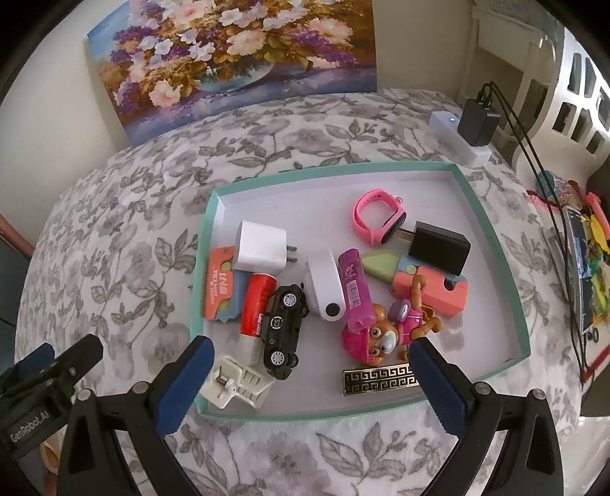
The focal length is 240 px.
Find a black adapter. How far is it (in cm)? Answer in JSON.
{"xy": [479, 119], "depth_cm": 20.2}
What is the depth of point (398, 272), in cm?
18.6
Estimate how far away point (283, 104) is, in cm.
37.1
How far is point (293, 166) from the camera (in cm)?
28.4
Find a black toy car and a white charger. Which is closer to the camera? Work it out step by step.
Black toy car: at (286, 309), depth: about 17.1 cm
White charger: at (261, 247), depth: about 19.2 cm
Depths: 17.1 < 19.2
Closer: black toy car
